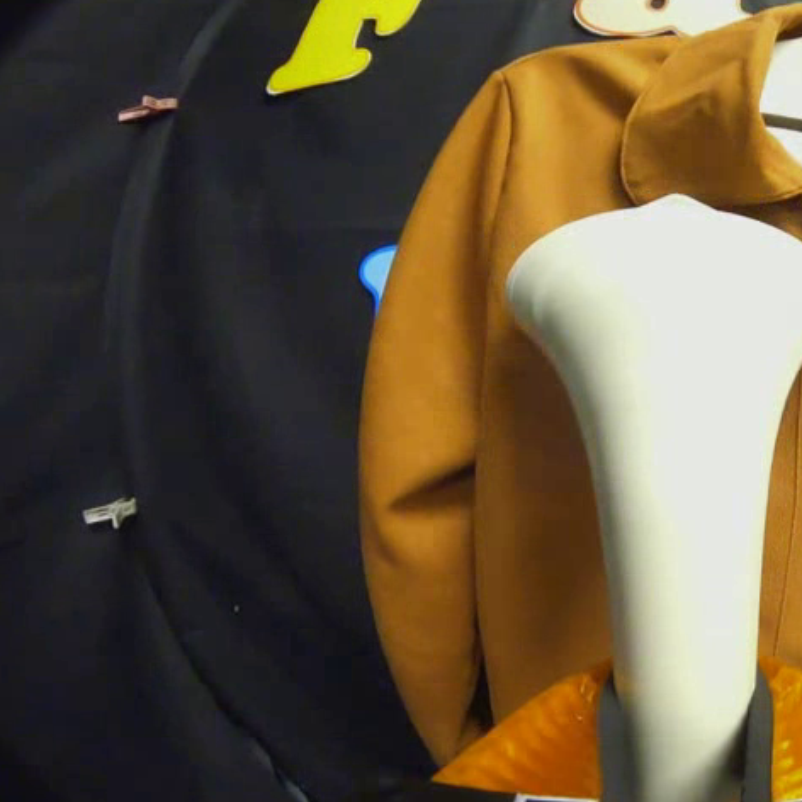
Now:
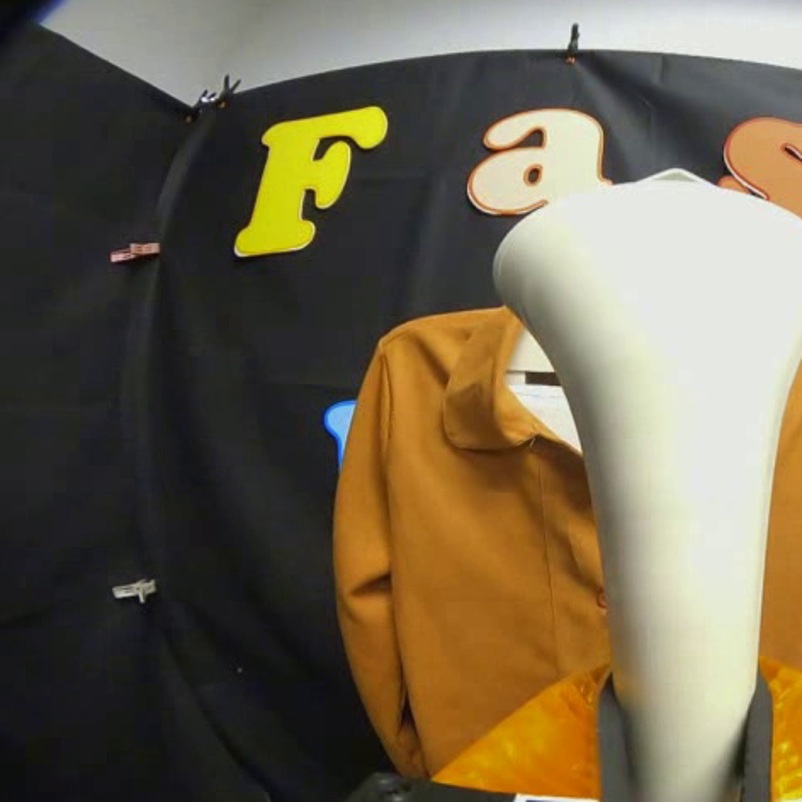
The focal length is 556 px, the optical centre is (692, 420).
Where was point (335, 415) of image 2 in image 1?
[374, 264]
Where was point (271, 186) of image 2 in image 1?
[321, 22]
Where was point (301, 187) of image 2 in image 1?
[359, 18]
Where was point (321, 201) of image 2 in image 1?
[384, 29]
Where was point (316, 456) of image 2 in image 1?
[345, 323]
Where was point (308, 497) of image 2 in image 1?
[330, 379]
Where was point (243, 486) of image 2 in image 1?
[248, 370]
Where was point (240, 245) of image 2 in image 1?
[275, 83]
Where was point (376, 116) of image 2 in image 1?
out of view
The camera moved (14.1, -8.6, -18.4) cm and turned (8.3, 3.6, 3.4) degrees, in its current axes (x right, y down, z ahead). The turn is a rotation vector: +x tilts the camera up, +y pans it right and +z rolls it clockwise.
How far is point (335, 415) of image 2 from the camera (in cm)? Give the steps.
In image 1: (374, 264)
Lens distortion: too large to triangulate
Depth by eye ~ 71.6 cm
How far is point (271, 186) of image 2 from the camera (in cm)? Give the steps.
In image 1: (321, 22)
Lens distortion: too large to triangulate
Depth by eye ~ 68.2 cm
